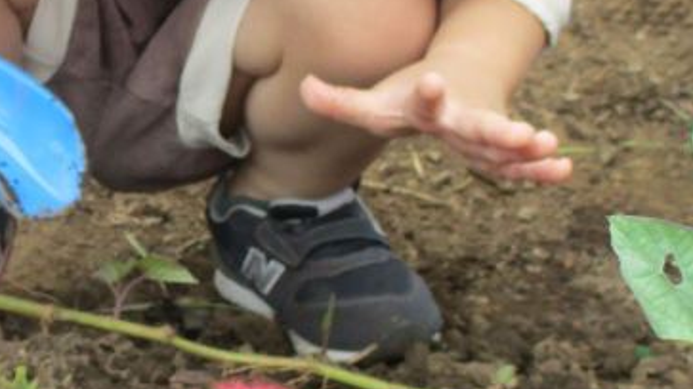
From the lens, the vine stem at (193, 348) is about 1.1 m away.
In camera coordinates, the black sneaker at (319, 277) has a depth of 1.2 m.
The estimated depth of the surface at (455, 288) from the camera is 1.3 m.
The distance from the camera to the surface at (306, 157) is 1.2 m.
